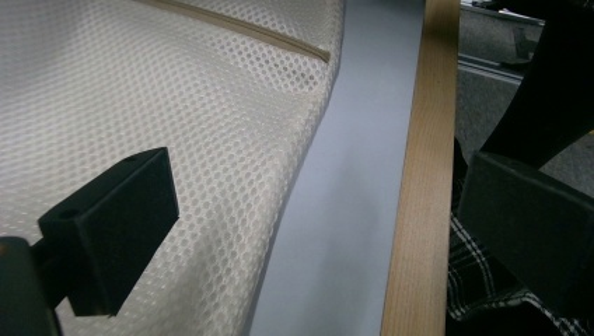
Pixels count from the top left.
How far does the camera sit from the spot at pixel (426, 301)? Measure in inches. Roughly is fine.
5 in
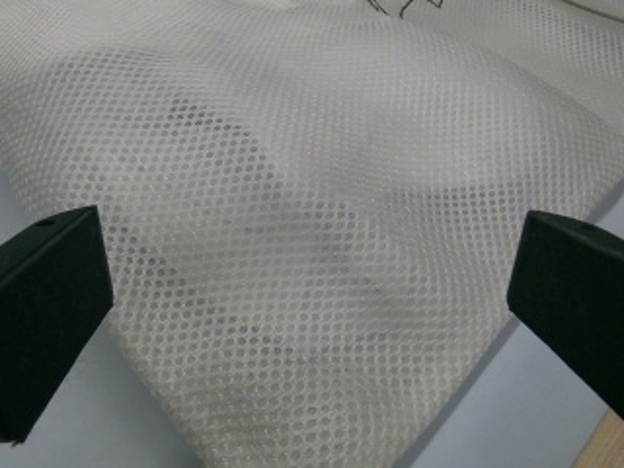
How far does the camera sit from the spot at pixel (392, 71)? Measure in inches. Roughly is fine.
9 in
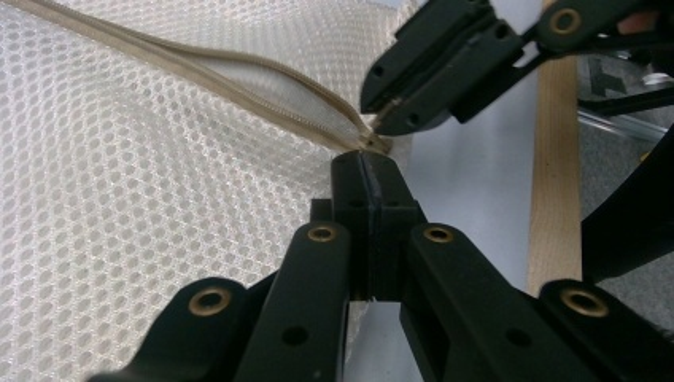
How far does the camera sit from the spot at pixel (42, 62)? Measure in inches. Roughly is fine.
4 in
